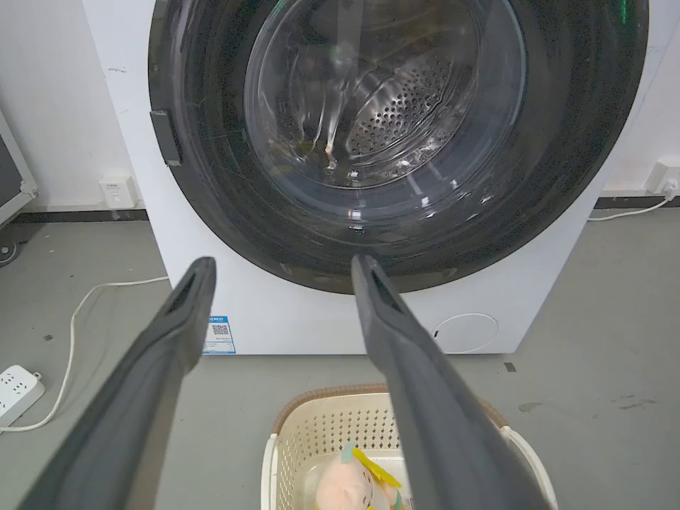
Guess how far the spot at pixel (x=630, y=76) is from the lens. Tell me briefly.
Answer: The depth of the spot at pixel (x=630, y=76) is 344 mm.
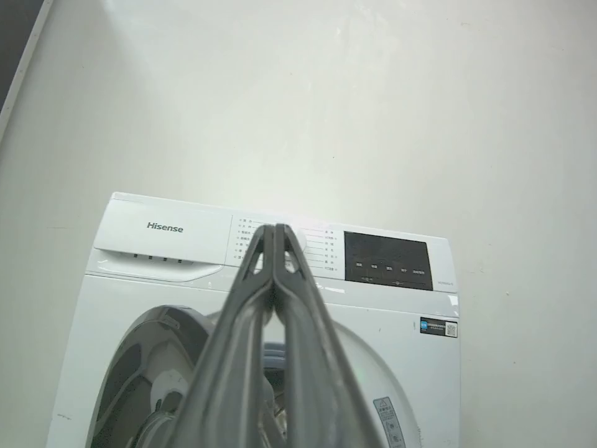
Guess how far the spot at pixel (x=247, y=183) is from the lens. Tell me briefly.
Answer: The depth of the spot at pixel (x=247, y=183) is 831 mm.
